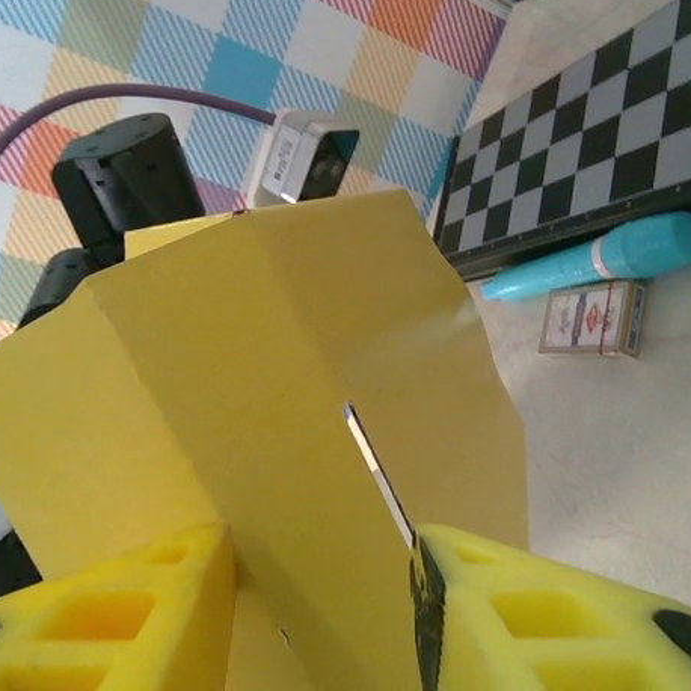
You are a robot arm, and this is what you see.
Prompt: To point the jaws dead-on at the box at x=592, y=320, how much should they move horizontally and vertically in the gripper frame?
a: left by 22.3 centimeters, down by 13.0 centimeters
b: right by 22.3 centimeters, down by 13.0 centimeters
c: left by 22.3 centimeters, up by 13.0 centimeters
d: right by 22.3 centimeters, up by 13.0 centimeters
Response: b

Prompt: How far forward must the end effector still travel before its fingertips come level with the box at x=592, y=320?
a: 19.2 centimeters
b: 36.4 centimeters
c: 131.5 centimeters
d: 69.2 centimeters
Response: b

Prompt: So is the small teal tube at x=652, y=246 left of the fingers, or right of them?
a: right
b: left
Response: a

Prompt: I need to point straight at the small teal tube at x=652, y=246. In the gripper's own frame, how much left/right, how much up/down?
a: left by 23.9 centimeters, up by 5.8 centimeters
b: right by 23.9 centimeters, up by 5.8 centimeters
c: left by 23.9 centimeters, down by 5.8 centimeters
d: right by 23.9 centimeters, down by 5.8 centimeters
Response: d

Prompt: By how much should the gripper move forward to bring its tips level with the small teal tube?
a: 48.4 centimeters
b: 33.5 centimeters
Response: b

